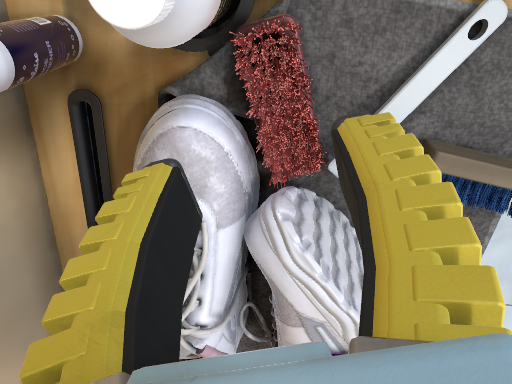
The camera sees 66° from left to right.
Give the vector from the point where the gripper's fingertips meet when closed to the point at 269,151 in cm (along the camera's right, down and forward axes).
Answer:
(0.8, -2.6, 15.1)

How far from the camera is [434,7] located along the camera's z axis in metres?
0.262

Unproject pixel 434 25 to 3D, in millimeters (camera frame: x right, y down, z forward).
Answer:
(122, -113, 267)

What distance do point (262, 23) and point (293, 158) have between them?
105 millimetres

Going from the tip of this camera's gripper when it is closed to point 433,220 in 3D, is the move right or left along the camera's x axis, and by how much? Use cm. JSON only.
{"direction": "right", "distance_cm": 3.3}

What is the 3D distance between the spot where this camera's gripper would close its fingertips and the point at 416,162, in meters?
0.058

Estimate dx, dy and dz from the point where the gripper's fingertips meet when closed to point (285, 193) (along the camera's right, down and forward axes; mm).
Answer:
(19, 6, 146)

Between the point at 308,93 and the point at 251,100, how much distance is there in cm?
4.3

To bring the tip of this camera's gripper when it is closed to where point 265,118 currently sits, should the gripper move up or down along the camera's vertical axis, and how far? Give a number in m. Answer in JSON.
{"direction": "up", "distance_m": 0.046}

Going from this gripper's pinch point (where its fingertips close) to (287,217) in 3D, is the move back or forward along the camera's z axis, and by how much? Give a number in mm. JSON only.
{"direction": "forward", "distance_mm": 128}

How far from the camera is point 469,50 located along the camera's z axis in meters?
0.264

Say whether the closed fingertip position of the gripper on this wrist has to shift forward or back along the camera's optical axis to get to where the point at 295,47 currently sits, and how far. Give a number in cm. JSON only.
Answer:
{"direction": "forward", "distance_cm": 12.2}

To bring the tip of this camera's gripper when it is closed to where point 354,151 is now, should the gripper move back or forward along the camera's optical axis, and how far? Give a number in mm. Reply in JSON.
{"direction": "back", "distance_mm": 29}

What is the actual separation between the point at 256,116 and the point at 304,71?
46 mm

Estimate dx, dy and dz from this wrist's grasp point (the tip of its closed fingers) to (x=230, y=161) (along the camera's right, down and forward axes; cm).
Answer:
(-2.0, -1.7, 13.2)

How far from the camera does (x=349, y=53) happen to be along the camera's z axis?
0.278 m

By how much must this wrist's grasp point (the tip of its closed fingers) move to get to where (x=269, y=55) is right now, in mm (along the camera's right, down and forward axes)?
(7, -88, 125)

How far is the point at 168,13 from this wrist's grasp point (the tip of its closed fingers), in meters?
0.089

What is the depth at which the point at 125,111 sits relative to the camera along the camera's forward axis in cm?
30.9

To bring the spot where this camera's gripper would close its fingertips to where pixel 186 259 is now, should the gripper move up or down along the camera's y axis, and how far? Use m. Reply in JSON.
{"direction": "down", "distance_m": 0.026}
